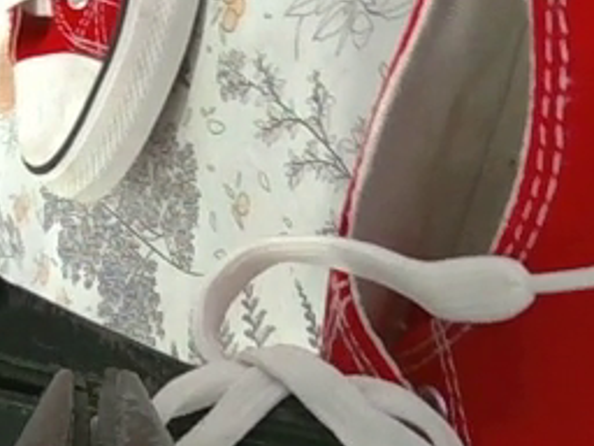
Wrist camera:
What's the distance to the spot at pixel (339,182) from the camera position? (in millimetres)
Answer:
291 mm
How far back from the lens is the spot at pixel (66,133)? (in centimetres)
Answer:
35.7 cm
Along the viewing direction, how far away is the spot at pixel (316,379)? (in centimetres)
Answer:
15.7 cm
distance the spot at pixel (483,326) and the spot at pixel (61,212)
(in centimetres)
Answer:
32.1 cm
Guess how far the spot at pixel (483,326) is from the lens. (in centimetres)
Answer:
17.0 cm
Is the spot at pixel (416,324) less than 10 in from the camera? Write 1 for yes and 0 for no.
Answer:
1
